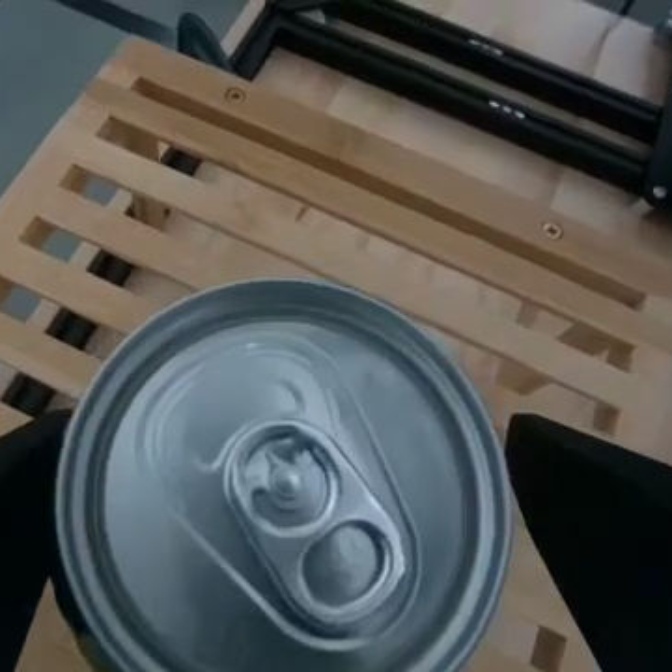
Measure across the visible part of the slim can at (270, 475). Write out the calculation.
Physical span: about 5.7 cm
Edge pixels: (58, 475), (504, 475)
Span in the image = 504 - 58 = 446 px
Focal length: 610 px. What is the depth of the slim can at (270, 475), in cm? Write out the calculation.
Depth = focal length * physical span / span in the image = 610 * 5.7 / 446 = 7.8 cm
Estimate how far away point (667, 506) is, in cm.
7.3
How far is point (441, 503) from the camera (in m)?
0.078
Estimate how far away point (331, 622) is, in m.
0.071
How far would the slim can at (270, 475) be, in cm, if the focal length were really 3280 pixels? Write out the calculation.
Depth = focal length * physical span / span in the image = 3280 * 5.7 / 446 = 41.9 cm
